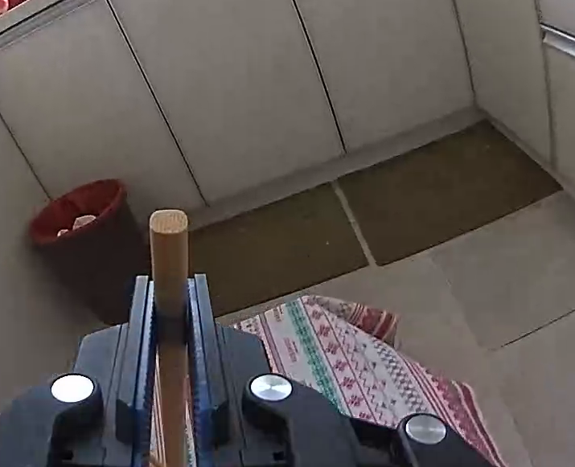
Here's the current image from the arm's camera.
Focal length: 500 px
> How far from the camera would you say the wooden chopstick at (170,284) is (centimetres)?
10.5
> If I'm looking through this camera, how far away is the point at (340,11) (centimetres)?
108.8
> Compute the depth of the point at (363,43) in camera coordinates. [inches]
45.0
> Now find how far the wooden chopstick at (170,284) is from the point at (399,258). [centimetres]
101.0
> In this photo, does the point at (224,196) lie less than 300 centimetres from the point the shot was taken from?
Yes.
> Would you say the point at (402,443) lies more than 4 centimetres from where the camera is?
Yes.
